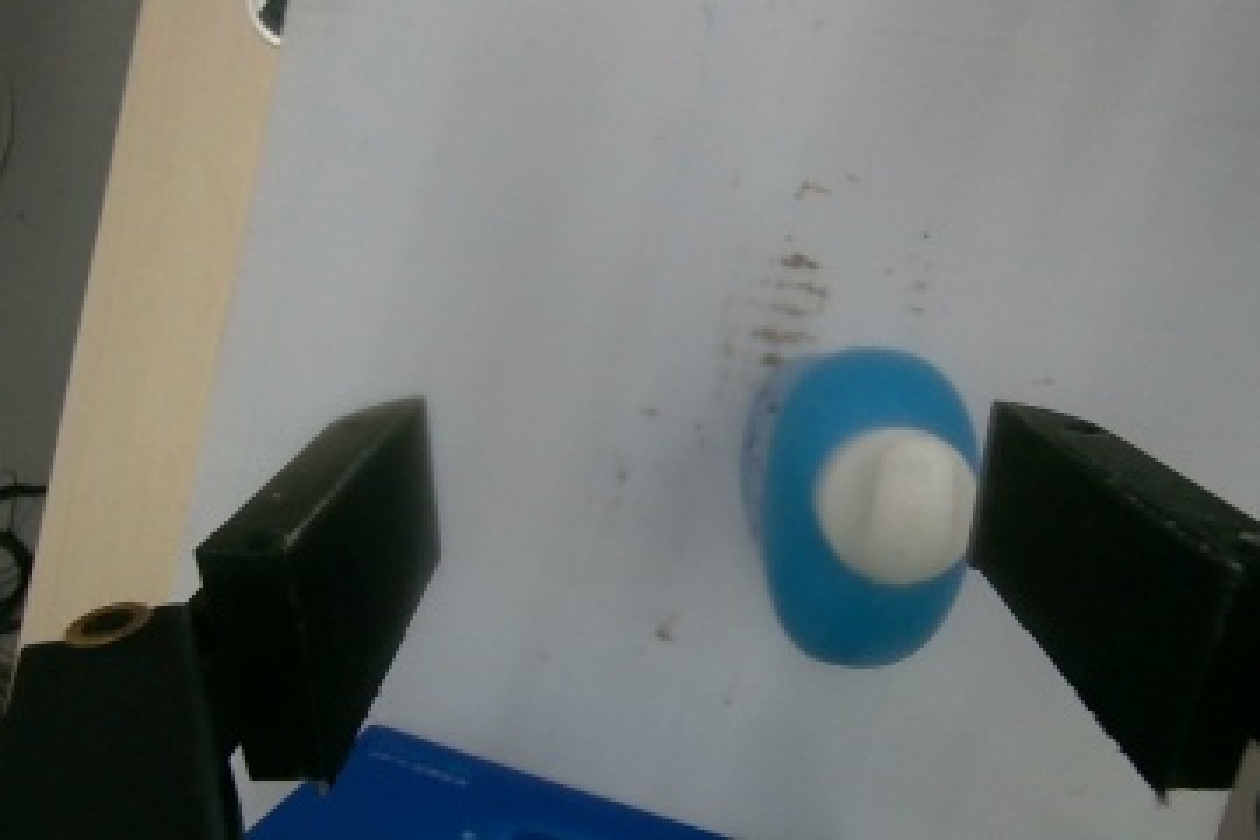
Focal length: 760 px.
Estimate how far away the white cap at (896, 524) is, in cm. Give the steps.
Actual size ~ 3.3 cm
Edges: (896, 428), (896, 582)
Size in the image = 582 - 428 = 154 px
Depth = focal length * actual size / size in the image = 760 * 3.3 / 154 = 16.3 cm
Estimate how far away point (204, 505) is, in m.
0.373
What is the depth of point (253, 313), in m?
0.367
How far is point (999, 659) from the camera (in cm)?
33.4
